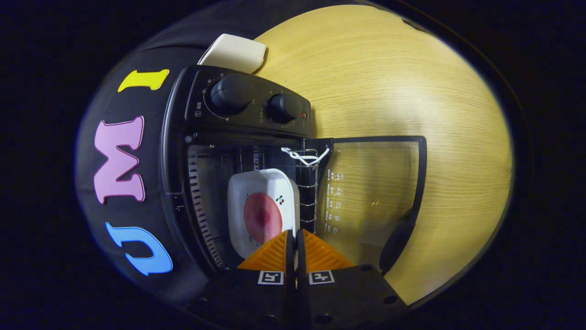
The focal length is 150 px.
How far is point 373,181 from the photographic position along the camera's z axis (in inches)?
7.00

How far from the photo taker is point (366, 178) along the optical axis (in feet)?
0.60

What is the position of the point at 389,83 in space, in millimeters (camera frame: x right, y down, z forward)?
(133, -145, 148)

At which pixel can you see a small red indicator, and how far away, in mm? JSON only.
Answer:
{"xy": [303, 115], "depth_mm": 171}

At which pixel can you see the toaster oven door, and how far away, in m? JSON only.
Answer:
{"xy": [375, 183], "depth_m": 0.176}

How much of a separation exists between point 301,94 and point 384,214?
10.13 inches

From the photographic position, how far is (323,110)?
0.715 feet

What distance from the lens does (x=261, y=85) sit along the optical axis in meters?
0.12

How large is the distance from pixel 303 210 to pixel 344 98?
0.635 ft

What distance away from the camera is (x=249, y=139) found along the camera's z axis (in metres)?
0.12

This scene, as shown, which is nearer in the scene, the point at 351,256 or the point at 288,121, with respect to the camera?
the point at 288,121

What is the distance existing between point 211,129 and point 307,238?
0.13 metres

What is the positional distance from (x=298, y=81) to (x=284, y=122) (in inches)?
6.37

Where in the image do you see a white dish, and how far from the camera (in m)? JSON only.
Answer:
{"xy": [263, 208], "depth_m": 0.185}

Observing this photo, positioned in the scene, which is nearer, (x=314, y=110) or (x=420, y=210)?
(x=420, y=210)

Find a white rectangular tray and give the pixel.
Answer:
[234,53]

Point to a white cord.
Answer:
(306,159)

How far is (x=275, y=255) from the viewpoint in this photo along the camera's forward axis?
0.10m

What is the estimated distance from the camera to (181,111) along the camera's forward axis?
7.3 cm

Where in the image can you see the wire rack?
[308, 183]

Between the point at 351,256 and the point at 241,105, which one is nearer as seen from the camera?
the point at 241,105

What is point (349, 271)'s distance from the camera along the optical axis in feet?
0.21

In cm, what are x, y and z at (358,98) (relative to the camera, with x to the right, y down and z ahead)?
(9.0, -12.1, 18.2)
